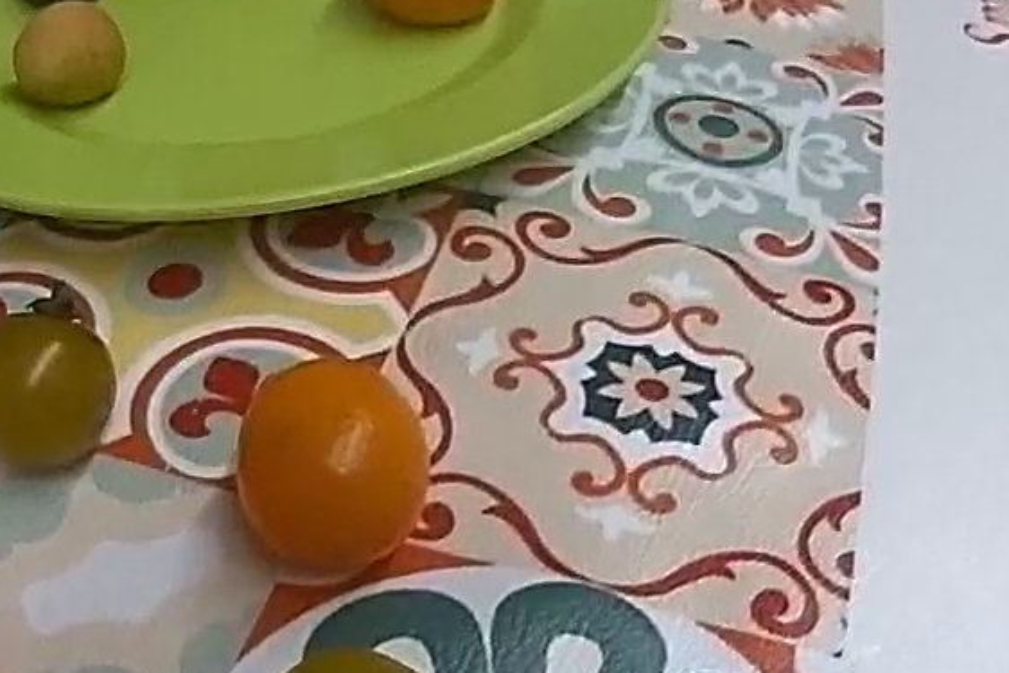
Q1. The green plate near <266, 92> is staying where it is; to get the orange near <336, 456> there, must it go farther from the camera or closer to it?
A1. Farther

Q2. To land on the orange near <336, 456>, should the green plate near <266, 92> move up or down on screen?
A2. Down

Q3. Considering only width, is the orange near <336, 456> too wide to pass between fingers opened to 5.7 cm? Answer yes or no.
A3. No

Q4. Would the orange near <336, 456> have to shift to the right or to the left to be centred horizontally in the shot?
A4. Right

